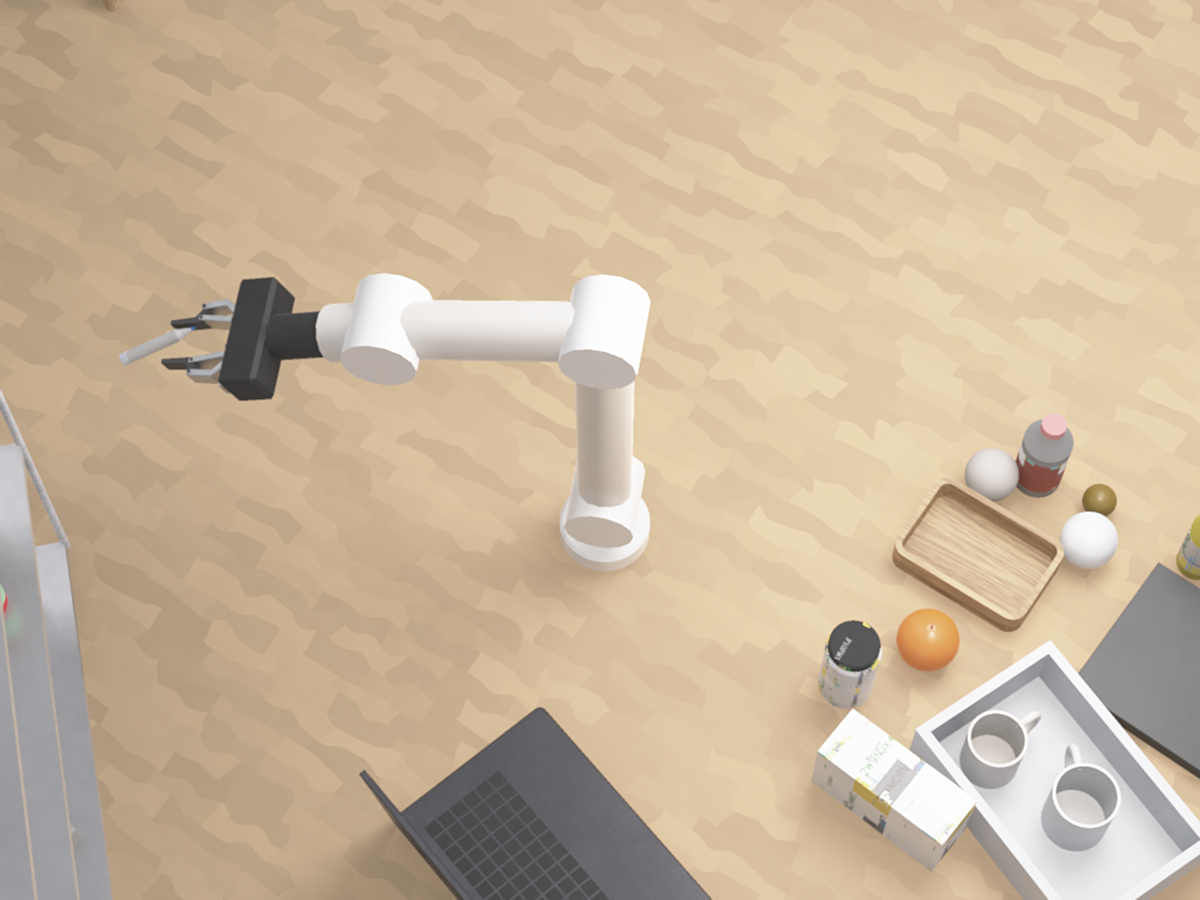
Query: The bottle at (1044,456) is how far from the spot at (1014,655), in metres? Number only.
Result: 0.24
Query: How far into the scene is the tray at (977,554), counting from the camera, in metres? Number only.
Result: 3.03
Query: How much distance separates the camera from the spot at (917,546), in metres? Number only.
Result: 3.03
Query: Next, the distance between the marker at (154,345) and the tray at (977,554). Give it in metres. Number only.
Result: 1.03
